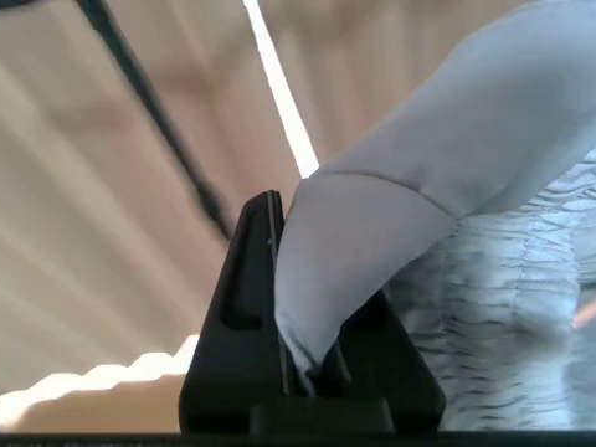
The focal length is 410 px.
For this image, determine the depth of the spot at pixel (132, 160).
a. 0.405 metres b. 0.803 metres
b.
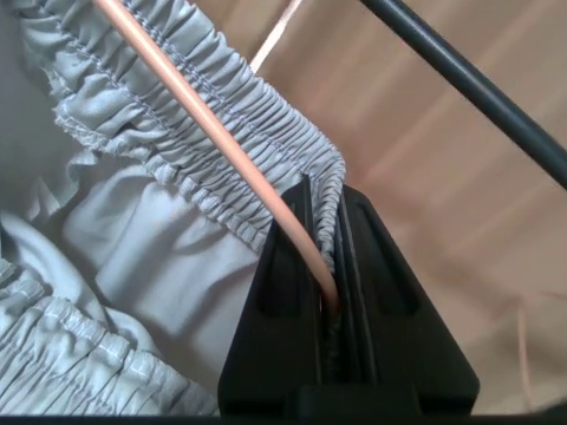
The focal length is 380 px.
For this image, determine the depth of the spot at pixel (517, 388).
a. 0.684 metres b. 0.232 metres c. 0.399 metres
a.
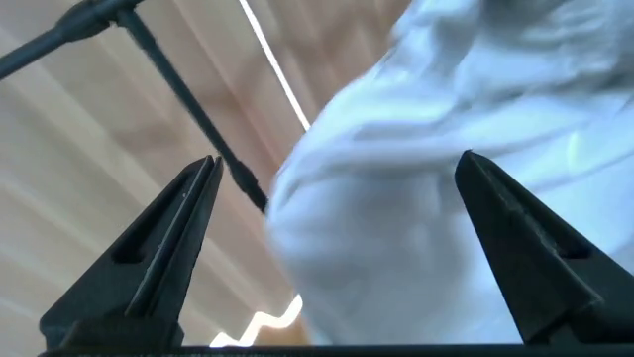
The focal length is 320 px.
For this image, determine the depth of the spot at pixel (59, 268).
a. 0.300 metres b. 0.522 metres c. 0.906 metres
c.
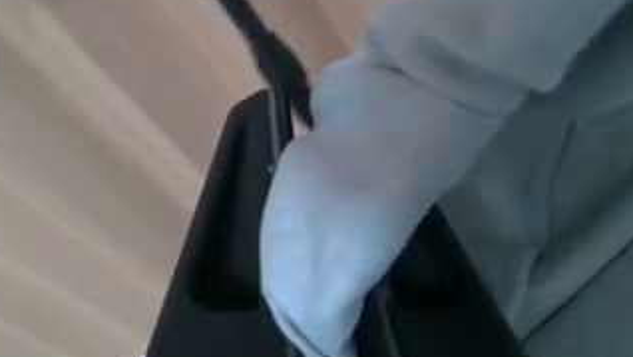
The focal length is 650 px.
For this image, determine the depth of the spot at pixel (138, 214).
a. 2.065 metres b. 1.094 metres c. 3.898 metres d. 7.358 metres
b.
